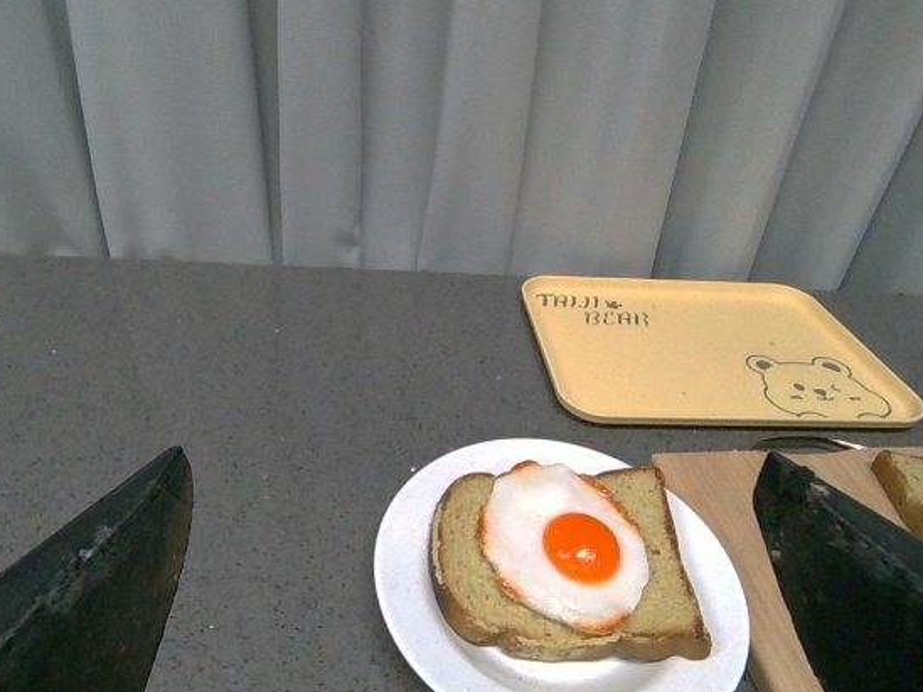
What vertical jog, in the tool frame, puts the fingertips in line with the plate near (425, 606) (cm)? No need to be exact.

down 23 centimeters

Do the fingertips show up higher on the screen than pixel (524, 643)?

yes

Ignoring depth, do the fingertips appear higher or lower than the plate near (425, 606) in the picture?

higher

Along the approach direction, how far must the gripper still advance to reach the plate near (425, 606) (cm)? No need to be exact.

16 centimeters

